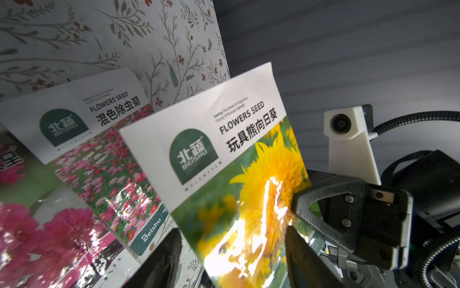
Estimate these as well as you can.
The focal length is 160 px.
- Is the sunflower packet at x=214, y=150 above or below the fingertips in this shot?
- Above
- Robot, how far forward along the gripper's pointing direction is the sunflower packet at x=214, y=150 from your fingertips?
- 21 millimeters
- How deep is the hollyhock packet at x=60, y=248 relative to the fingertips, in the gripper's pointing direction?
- 17 millimeters
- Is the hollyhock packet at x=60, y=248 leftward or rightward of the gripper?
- Left
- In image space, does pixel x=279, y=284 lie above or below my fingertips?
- Below
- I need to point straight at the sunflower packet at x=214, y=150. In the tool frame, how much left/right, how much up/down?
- Left 9 millimeters and up 42 millimeters
